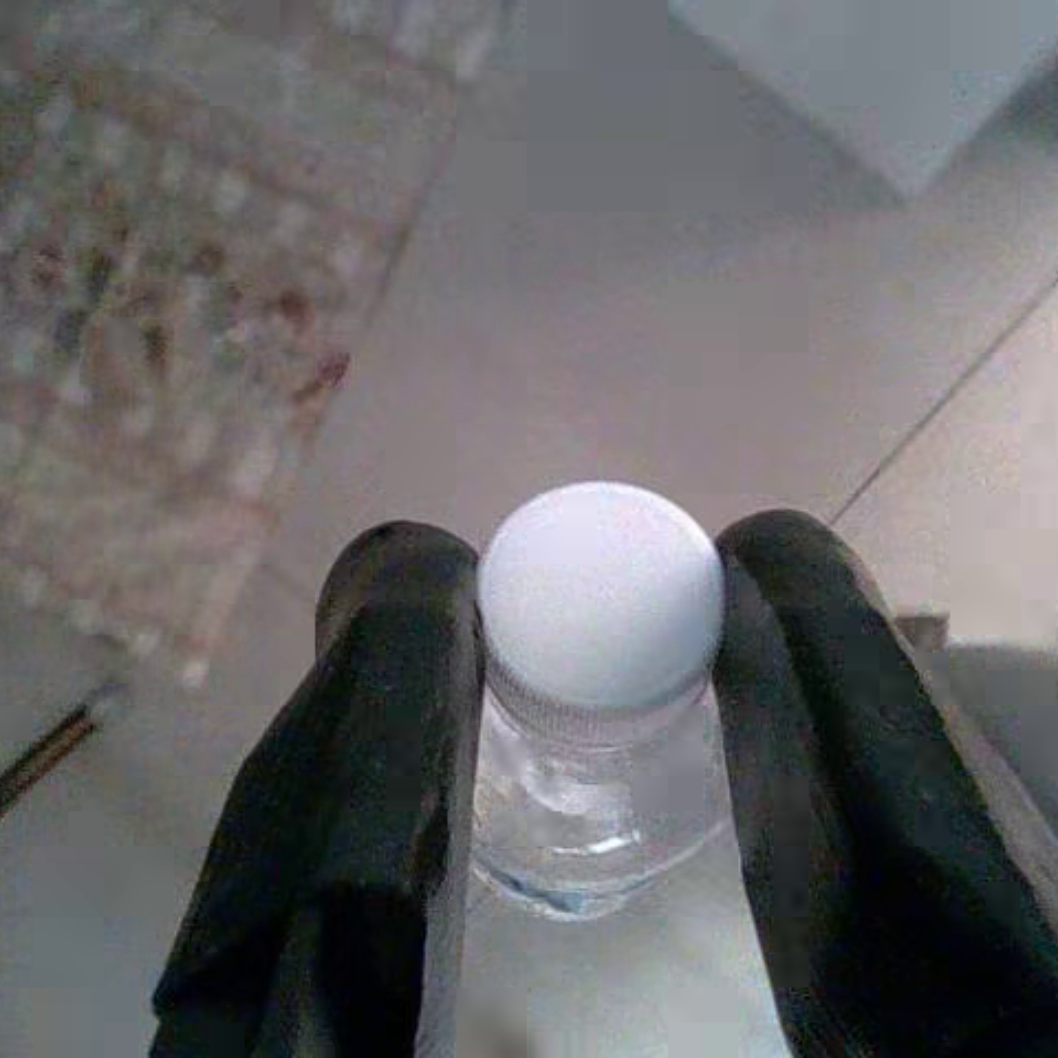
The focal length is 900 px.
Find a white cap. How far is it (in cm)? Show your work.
Position in the image: (598, 578)
Edges: (600, 483), (600, 735)
Apparent span = 735 - 483 = 252 px
Real span: about 2.7 cm
Depth = focal length * real span / apparent span = 900 * 2.7 / 252 = 9.6 cm
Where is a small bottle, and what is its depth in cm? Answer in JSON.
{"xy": [602, 776], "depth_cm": 10.7}
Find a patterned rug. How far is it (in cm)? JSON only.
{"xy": [157, 197], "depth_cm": 67.3}
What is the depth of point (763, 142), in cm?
61.3
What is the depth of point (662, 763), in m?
0.105
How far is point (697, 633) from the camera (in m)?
0.090
